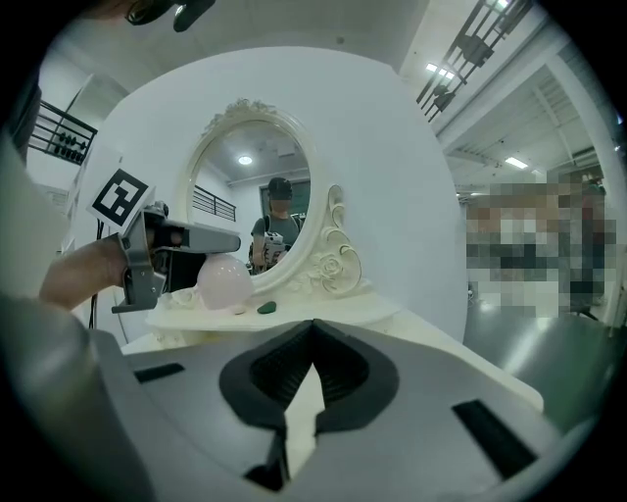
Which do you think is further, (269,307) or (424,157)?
(424,157)

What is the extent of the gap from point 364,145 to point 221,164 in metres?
0.51

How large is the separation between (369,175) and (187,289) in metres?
0.70

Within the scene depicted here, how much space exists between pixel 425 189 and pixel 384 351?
0.58 meters

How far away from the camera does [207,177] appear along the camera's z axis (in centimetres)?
43.8

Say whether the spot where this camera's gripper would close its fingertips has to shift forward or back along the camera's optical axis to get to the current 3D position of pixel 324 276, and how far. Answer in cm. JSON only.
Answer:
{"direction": "forward", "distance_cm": 28.5}

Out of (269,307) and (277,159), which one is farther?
(277,159)

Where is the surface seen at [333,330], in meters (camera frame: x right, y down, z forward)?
(0.013, 0.053, 0.088)

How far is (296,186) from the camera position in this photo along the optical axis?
0.43m

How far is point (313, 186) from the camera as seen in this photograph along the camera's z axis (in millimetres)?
411

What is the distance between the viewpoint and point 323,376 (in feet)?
0.29

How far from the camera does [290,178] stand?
43.7 cm

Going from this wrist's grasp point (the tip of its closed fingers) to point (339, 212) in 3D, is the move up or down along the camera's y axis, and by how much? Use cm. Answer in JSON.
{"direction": "up", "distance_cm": 15.4}

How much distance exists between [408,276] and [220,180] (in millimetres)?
703

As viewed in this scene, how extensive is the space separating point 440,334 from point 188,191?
86.6 cm

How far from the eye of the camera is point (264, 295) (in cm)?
40.1

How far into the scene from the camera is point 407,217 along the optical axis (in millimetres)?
427

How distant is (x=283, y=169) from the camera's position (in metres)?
0.44

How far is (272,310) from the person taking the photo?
364mm

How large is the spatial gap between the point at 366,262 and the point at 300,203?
0.26 m

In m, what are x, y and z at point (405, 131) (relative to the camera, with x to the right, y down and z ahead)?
(0.364, -0.468, 0.444)

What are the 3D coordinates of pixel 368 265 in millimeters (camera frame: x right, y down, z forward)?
(159, 47, 412)

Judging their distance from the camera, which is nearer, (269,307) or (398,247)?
(269,307)

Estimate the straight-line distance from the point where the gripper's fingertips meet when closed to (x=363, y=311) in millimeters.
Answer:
243

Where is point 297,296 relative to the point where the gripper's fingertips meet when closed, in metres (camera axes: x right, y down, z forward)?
(-0.039, 0.080, 0.293)
